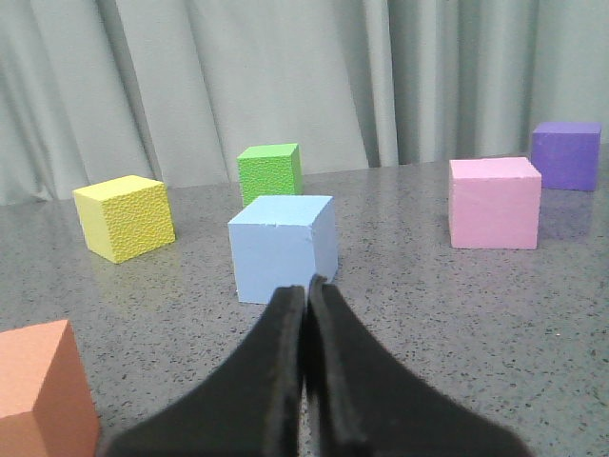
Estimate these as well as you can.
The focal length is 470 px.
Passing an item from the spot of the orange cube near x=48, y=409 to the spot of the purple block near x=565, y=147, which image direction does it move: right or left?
right
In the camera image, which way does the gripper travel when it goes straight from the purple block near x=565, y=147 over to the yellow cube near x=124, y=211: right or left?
left
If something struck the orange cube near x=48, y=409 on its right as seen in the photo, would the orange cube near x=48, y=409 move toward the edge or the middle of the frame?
the edge
